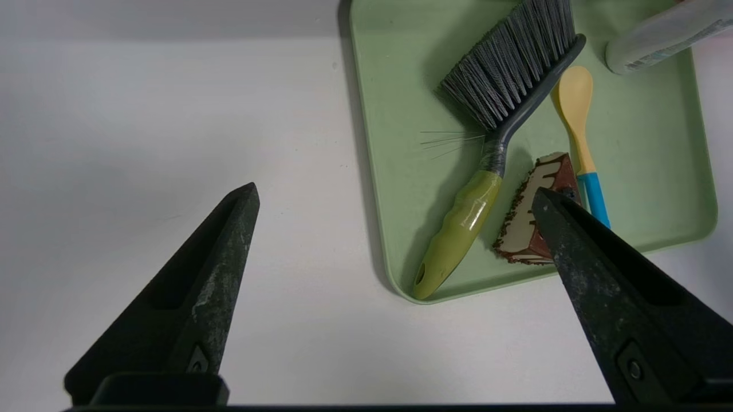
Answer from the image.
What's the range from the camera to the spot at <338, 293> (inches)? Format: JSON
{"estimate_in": 11.3}
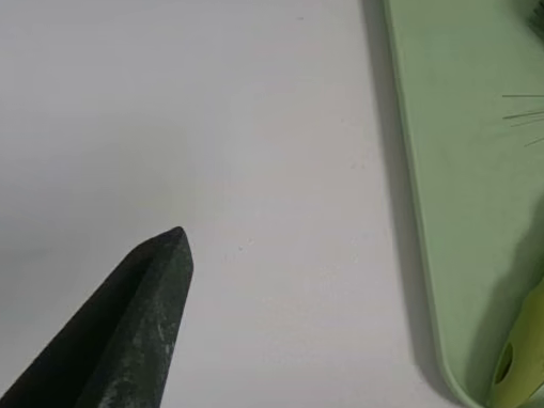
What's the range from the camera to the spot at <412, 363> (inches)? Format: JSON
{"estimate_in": 11.0}
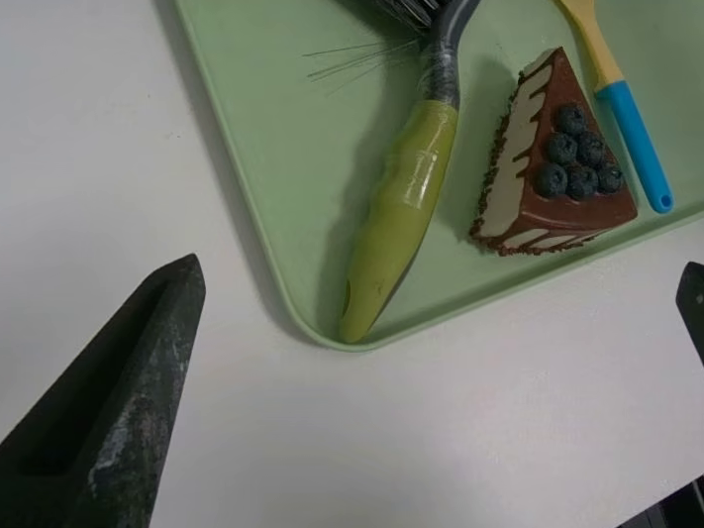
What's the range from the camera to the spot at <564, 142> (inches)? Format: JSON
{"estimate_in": 11.4}
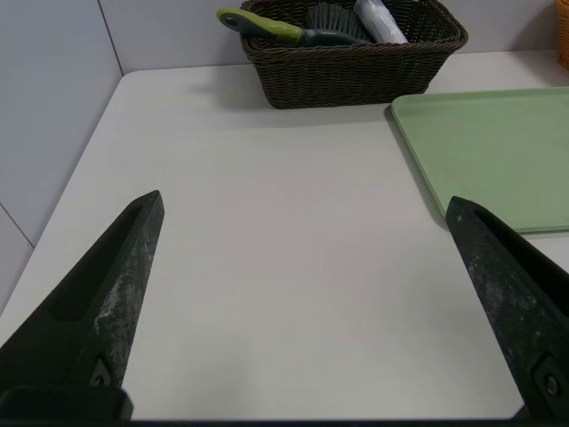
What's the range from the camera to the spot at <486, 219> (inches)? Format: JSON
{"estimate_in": 4.3}
